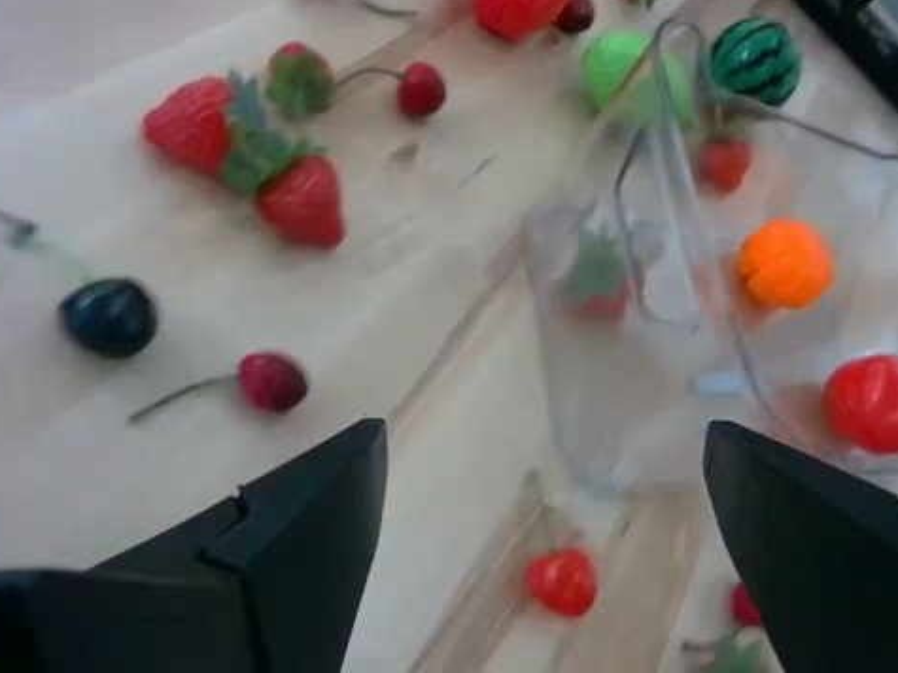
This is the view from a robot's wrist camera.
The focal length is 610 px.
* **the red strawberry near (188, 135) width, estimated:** 1.0 inches
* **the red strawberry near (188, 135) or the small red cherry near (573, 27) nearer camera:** The red strawberry
